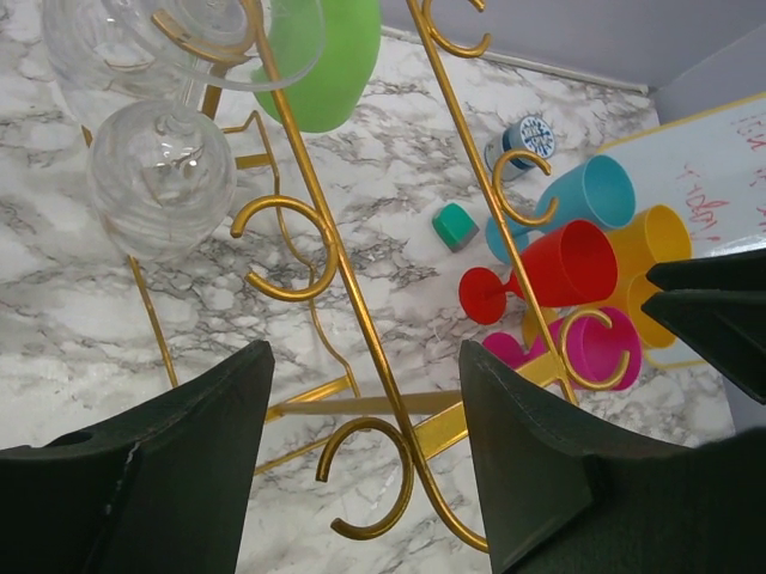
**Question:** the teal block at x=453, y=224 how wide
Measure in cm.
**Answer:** 5.2 centimetres

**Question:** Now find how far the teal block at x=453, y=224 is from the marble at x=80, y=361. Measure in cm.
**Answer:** 41.5 centimetres

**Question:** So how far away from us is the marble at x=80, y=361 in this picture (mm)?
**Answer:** 397 millimetres

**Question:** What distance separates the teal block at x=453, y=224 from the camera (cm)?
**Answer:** 58.1 centimetres

